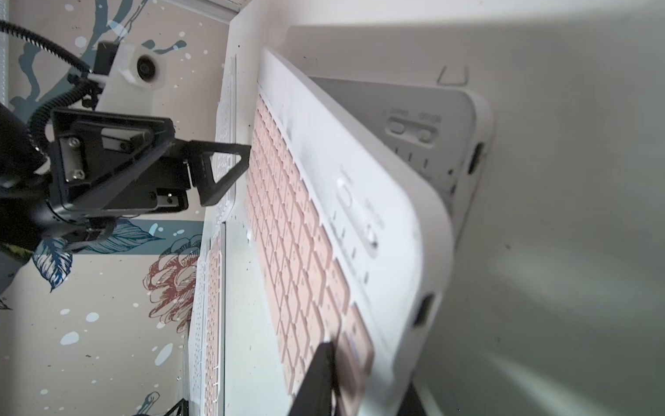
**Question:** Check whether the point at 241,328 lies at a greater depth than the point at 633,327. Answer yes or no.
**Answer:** yes

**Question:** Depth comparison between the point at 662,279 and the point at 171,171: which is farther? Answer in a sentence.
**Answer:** The more distant is the point at 171,171.

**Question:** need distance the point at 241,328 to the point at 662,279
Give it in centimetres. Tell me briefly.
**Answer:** Straight line: 32.2 cm.

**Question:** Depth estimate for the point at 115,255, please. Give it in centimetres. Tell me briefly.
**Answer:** Roughly 72.7 cm from the viewpoint.

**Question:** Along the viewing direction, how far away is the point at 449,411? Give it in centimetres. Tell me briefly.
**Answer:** About 8.8 cm from the camera.

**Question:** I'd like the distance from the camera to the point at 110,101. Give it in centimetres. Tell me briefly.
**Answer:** Roughly 25.4 cm.

